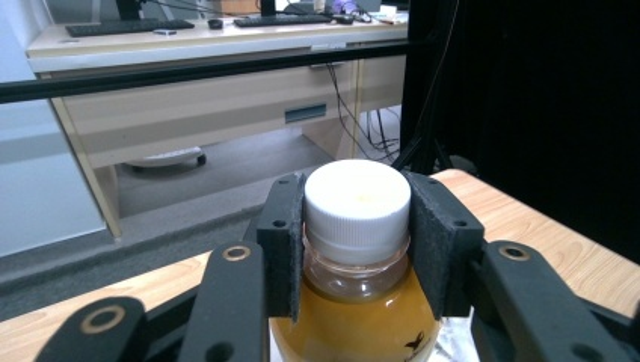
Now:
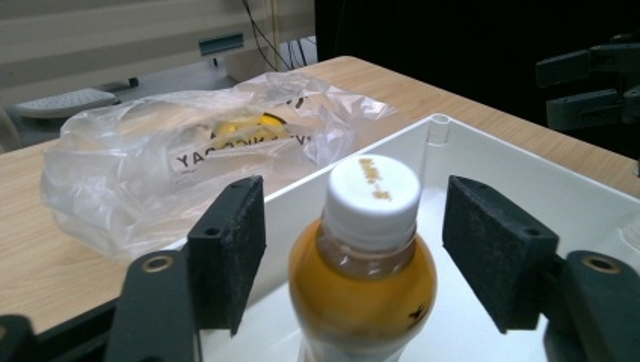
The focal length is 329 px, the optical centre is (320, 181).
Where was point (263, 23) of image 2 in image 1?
[347, 94]
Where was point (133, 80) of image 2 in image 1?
hidden
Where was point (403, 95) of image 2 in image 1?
[534, 241]
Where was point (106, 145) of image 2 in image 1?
hidden
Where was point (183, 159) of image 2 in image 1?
hidden
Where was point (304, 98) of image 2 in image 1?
hidden
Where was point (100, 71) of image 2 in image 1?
[195, 135]
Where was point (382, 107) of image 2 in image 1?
hidden
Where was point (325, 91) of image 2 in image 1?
hidden
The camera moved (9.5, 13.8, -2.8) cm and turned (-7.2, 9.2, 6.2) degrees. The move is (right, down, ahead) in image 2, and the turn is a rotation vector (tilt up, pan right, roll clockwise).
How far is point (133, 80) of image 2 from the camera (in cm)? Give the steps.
In image 1: hidden, so can't triangulate
Estimated depth ≈ 201.8 cm
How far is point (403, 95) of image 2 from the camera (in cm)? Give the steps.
In image 1: (534, 241)
Lens distortion: small
Without the rotation = (534, 241) rotated by (7.2, -9.2, -6.2) degrees = (466, 177)
Shift in y = 177 − 95 = 82 px
Pixels from centre = 177 − 181 = -4 px
Depth = (focal length × move down − pixels from centre × move ahead) ÷ shift = (329 × 13.8 − (-4) × (-2.8)) ÷ 82 = (4540.2 − 11.2) ÷ 82 = 4529 ÷ 82 = 55.2 cm
